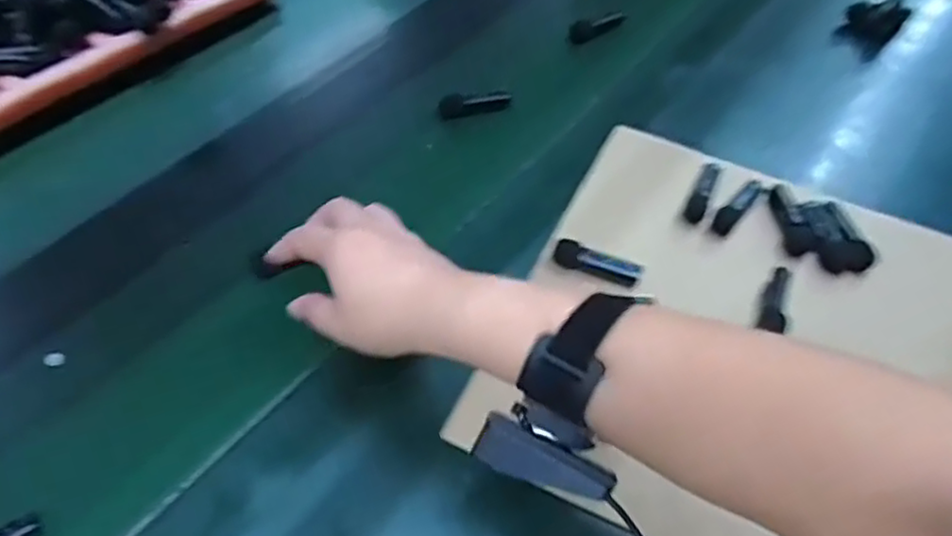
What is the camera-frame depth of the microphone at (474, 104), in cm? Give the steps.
Edge pixels: (437, 110), (512, 96)
Actual size across the view ≈ 6.9 cm
Size in the image = √((512 − 437)² + (110 − 96)²) = 76 px
Focal length ≈ 680 px
Depth = focal length × actual size ÷ size in the image = 680 × 6.9 ÷ 76 = 61.7 cm
